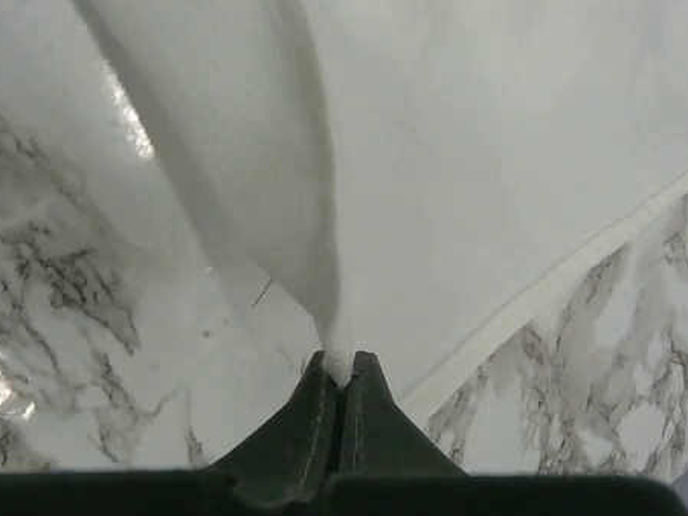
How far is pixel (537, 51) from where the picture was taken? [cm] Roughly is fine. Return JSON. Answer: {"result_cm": 24}
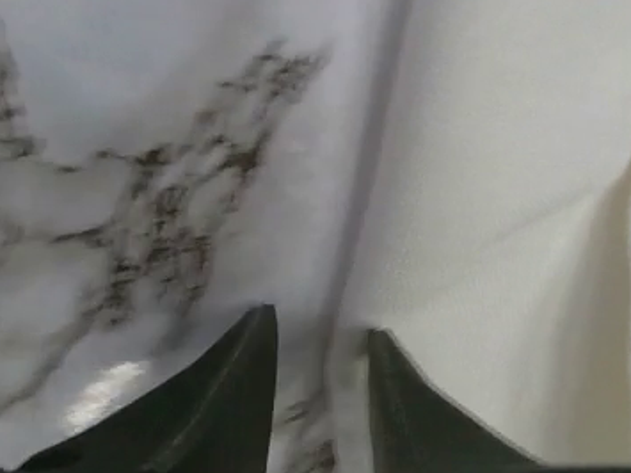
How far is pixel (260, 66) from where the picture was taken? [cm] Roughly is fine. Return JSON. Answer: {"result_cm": 13}
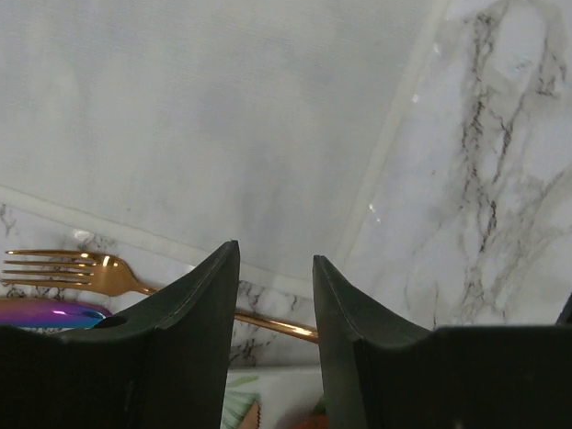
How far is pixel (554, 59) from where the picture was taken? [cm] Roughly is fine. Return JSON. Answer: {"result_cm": 18}
